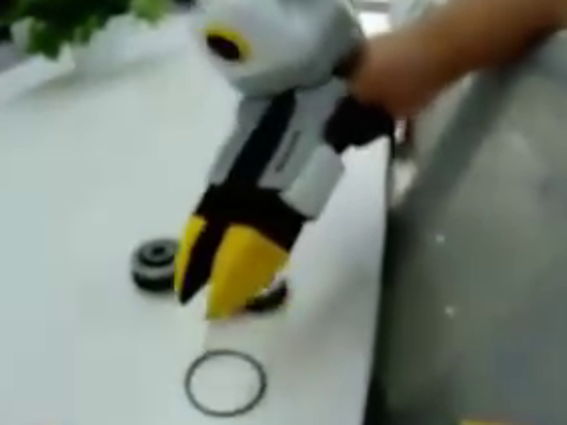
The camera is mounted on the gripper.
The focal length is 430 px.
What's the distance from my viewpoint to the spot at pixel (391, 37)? 25.6 cm
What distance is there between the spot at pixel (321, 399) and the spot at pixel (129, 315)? 13.5 cm
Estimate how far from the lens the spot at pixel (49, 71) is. 96.9 cm
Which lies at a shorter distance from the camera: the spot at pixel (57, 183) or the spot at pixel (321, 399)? the spot at pixel (321, 399)
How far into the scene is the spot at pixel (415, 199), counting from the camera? 35.1 cm
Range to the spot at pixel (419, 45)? 25.5 cm
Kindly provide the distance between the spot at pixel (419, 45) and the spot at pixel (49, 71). 104.2 cm
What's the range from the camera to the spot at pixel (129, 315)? 25.9 cm
